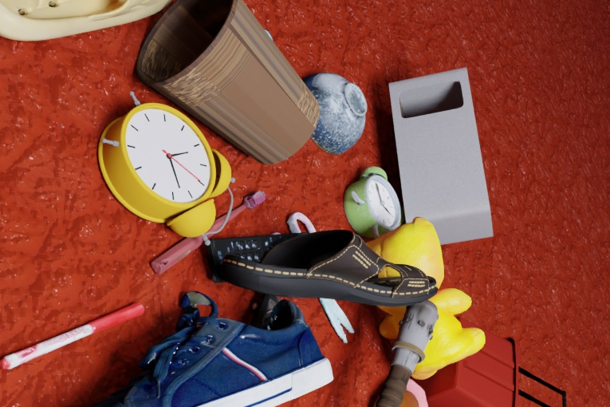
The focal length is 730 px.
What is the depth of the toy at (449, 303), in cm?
92.2
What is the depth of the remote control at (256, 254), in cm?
80.3
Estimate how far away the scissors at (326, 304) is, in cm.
89.5
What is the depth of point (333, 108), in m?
0.96
